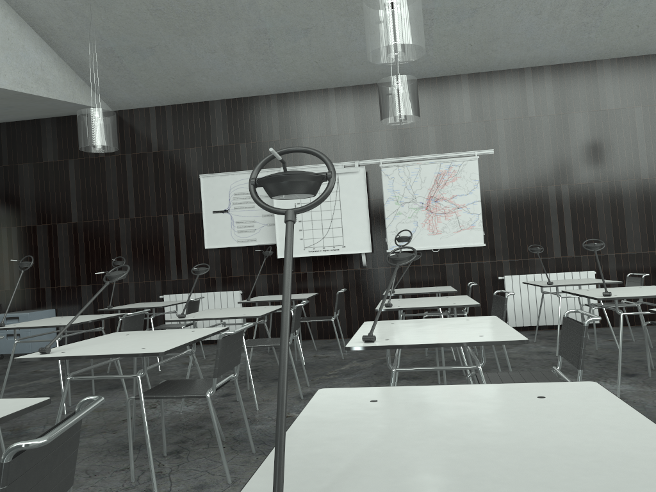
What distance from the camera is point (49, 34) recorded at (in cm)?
636

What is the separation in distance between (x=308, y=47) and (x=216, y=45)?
1.07 meters

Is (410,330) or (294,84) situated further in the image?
(294,84)

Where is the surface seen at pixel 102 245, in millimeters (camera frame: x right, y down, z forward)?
(-3085, -4, 7761)

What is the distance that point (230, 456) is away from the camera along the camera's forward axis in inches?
119

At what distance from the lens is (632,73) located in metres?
6.90

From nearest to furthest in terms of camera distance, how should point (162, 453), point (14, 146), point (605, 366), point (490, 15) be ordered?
point (162, 453) → point (605, 366) → point (490, 15) → point (14, 146)

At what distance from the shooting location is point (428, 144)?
23.6ft

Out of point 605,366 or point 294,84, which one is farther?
point 294,84

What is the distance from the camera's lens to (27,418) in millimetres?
4125

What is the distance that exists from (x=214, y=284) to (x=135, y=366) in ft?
14.1

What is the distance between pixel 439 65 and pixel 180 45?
10.2 feet

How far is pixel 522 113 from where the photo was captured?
7.06 metres

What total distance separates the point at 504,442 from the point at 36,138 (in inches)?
332

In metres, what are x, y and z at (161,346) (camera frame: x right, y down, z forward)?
(-0.76, 0.46, 2.60)

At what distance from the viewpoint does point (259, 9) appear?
239 inches

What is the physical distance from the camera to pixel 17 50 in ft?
19.6

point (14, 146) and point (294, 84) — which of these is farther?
point (14, 146)

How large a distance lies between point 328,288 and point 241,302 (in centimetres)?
189

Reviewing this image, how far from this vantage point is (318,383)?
469cm

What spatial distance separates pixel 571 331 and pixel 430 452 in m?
1.80

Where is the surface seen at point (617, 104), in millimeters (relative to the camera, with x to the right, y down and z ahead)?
(3513, -1716, 6899)

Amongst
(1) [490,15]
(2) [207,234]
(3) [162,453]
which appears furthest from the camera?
(2) [207,234]
